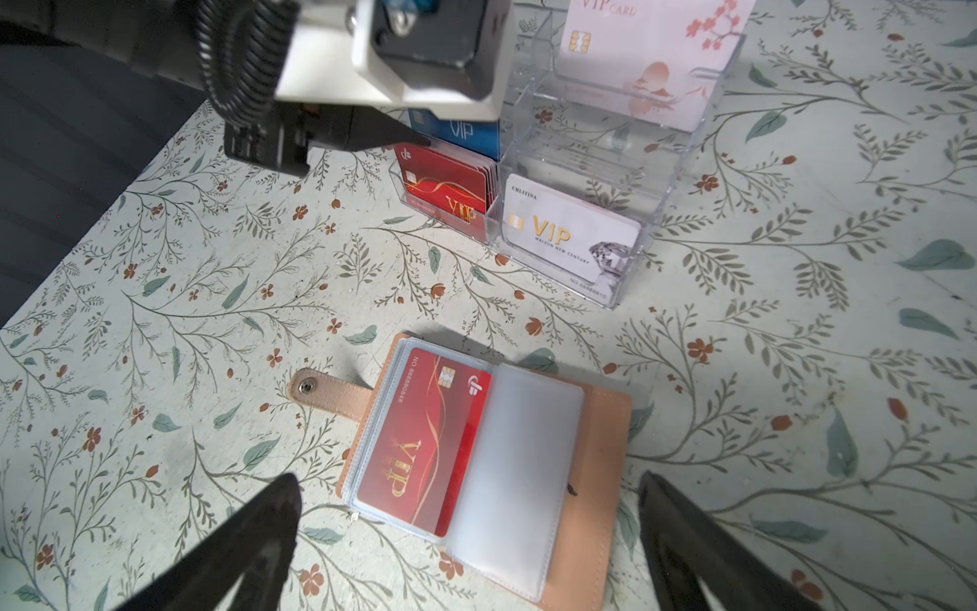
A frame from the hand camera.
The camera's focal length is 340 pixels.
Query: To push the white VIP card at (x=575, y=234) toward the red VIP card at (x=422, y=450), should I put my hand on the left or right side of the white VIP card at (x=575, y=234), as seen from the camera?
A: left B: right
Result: B: right
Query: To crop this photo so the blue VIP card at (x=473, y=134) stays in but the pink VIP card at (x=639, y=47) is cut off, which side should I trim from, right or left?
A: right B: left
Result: A: right
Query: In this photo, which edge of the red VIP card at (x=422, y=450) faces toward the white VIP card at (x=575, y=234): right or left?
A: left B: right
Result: B: right
